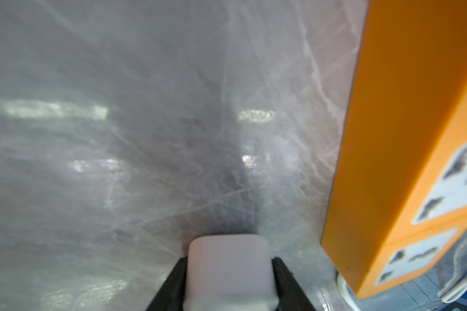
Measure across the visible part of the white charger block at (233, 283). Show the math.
Actual size ≈ 3.8 cm
Opposite edges: (186, 283), (275, 283)
Size in pixels = 275 - 186 = 89 px
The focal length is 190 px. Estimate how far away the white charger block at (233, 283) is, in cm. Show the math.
Depth = focal length × actual size / size in pixels = 190 × 3.8 / 89 = 8.1 cm
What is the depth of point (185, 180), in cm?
7.3
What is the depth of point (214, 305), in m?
0.074
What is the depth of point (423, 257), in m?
0.093
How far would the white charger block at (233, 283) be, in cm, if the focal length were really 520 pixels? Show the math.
Depth = focal length × actual size / size in pixels = 520 × 3.8 / 89 = 22.2 cm
